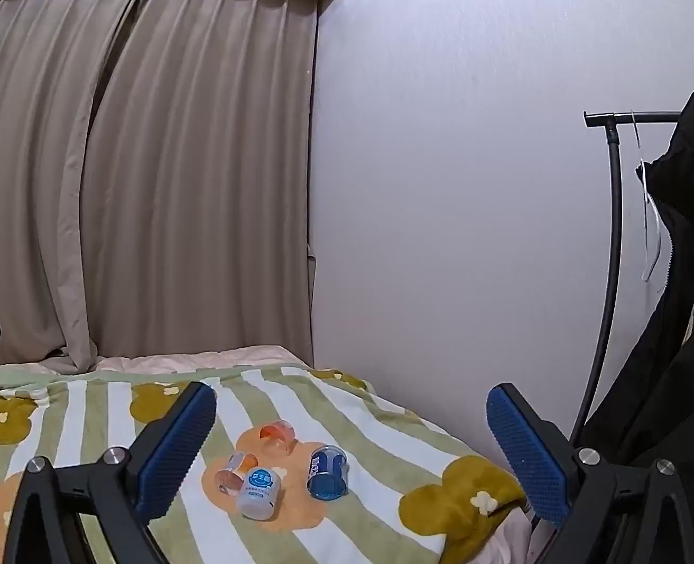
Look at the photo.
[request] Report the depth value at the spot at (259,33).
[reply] I'd estimate 120.5 centimeters.
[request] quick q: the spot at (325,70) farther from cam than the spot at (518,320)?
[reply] yes
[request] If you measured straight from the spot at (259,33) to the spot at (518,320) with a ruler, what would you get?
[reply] Straight line: 163.3 centimeters.
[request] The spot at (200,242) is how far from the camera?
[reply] The camera is 113.5 centimeters from the spot at (200,242).
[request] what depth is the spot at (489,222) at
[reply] It's about 71.4 centimeters away.
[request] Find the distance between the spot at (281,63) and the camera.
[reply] The spot at (281,63) sits about 127.9 centimeters away.
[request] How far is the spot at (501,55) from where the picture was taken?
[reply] Maybe 62.1 centimeters.
